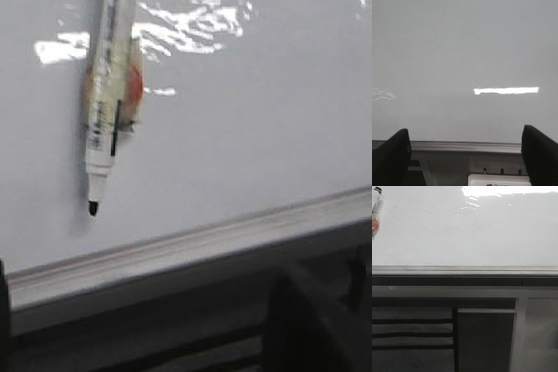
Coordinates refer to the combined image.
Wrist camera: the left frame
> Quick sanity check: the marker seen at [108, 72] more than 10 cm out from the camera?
yep
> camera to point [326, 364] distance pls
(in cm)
roughly 8.9 cm
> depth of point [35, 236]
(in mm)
roughly 322 mm
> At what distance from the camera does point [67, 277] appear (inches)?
roughly 13.0 in
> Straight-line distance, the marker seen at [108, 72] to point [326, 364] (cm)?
roughly 22.6 cm
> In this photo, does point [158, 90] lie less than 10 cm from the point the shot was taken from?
nope
